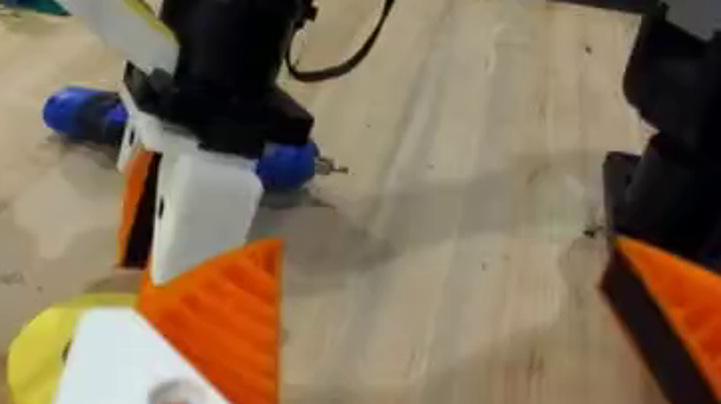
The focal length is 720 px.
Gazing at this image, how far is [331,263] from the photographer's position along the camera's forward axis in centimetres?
45.2

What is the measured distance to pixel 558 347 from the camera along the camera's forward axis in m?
0.419

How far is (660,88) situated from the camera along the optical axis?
0.438m

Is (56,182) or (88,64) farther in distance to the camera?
(88,64)

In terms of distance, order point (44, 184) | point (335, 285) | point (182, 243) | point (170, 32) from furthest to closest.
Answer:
point (44, 184)
point (335, 285)
point (182, 243)
point (170, 32)

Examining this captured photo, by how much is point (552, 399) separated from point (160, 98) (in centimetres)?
25.0

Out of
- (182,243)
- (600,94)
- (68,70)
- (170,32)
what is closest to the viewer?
(170,32)

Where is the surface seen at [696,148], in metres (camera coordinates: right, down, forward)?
(0.182, -0.029, 0.426)

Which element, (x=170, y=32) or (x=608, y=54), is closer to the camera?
(x=170, y=32)

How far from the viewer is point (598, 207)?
549 mm

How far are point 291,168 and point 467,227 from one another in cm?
12.6

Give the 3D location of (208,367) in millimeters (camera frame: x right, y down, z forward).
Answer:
(-32, 34, 147)

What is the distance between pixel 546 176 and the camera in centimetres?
57.8

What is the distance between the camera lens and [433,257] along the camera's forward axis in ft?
1.548

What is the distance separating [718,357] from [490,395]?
0.213 meters

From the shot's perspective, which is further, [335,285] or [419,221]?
[419,221]

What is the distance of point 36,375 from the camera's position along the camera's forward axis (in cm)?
32.6

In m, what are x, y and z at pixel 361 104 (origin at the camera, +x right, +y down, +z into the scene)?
(0.000, -0.085, 0.642)

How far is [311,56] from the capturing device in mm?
718

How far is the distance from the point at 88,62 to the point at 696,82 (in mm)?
492

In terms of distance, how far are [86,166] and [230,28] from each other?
273mm

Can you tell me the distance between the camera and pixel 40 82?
60.4 cm

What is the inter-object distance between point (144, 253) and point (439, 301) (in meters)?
0.179
